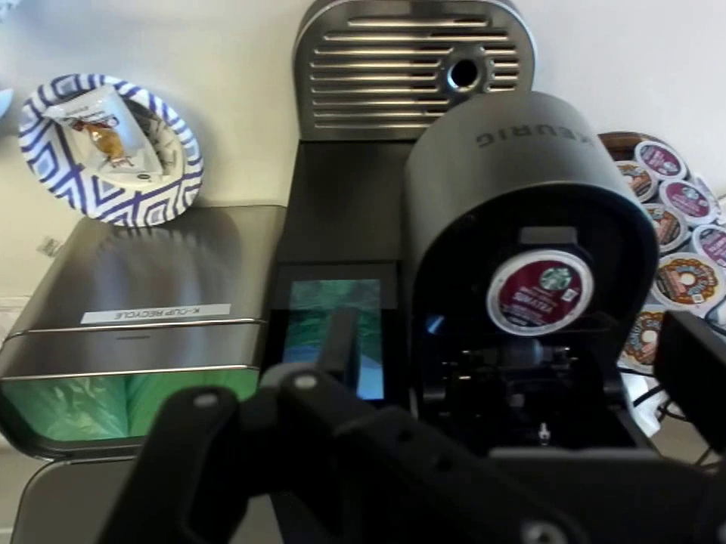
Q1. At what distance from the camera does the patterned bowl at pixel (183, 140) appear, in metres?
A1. about 0.498m

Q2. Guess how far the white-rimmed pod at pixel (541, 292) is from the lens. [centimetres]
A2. about 25.6cm

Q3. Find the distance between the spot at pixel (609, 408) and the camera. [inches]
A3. about 11.0in

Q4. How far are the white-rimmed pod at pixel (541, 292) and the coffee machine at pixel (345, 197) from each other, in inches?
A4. about 8.2in

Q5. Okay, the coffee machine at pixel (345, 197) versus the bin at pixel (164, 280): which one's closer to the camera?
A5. the coffee machine

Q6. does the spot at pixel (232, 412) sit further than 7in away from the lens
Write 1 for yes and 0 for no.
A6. 0

